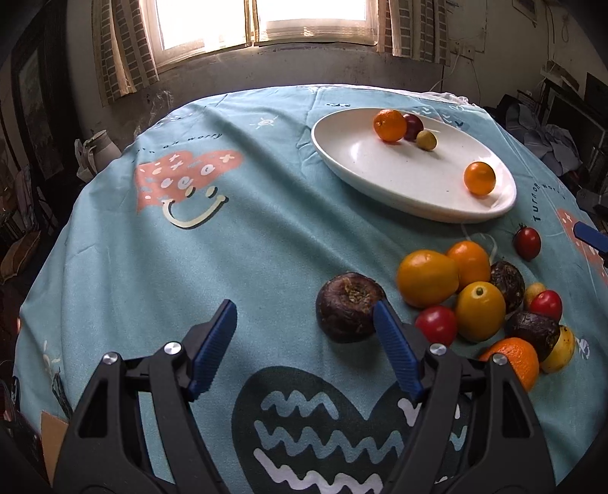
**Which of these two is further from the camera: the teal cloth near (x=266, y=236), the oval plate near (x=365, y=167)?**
oval plate

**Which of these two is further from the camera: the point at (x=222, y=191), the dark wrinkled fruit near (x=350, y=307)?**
point at (x=222, y=191)

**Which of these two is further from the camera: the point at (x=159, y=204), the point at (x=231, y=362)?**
point at (x=159, y=204)

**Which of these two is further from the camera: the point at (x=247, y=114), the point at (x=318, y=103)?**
point at (x=318, y=103)

